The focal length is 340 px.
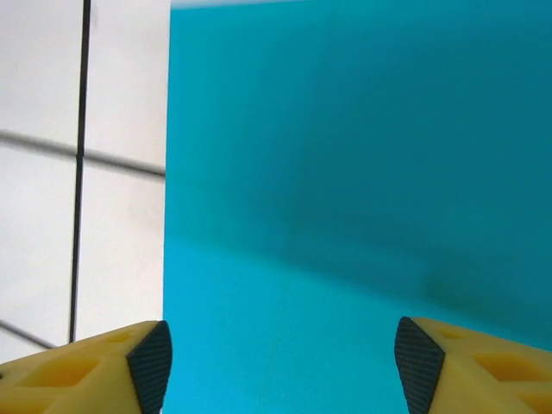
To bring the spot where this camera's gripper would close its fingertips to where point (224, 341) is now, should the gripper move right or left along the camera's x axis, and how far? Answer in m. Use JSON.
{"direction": "left", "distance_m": 0.022}

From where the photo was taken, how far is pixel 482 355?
6.9cm

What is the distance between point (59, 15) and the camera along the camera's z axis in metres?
0.14

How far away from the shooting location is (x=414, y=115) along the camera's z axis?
10.0 centimetres

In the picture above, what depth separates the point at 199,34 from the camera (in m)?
0.12

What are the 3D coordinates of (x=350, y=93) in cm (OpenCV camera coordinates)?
(2.3, -3.6, 10.5)

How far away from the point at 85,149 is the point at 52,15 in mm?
56

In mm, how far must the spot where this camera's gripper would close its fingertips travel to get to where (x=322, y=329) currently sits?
31

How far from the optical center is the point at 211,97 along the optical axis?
121 mm

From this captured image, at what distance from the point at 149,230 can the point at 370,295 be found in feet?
0.29

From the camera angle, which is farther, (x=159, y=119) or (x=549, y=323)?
(x=159, y=119)

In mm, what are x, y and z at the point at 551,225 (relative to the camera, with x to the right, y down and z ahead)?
(76, 4, 93)

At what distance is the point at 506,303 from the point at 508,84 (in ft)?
0.20

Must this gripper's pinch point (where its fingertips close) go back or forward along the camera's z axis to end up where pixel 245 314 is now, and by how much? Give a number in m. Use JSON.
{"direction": "forward", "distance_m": 0.037}

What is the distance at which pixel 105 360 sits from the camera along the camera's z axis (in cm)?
6.8

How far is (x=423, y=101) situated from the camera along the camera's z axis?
0.324 ft

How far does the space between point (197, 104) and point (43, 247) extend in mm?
108

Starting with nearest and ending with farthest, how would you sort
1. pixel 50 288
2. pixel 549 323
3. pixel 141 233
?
pixel 549 323 → pixel 141 233 → pixel 50 288

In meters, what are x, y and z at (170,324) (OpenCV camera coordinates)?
(-0.044, 0.048, 0.143)

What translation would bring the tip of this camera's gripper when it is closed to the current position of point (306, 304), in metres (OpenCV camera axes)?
(0.009, -0.001, 0.027)

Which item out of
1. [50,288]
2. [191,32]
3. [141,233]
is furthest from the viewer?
[50,288]

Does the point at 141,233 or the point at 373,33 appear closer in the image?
the point at 373,33

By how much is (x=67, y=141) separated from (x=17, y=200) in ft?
0.15

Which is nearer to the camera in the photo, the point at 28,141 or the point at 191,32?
the point at 191,32

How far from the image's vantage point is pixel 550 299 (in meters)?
0.10

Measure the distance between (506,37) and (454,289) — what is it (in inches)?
2.82

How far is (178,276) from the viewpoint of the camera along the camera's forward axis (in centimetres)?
13.8
